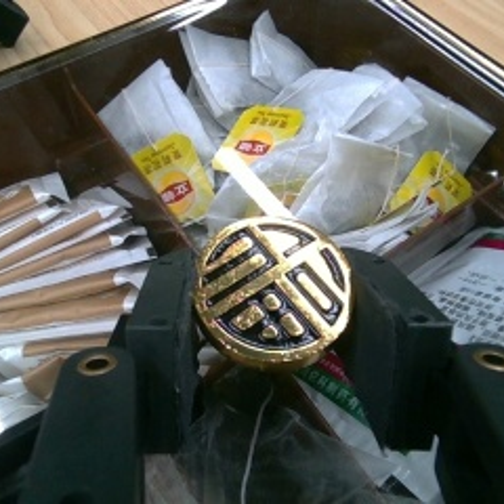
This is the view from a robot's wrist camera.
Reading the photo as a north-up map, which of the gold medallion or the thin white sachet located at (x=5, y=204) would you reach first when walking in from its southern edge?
the gold medallion

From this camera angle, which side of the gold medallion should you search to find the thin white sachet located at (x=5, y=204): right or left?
left

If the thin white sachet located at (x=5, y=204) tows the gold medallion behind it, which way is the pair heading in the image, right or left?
left

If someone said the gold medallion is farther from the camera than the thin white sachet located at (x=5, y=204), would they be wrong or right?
wrong

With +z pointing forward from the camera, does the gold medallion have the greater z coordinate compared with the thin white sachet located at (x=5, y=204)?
no

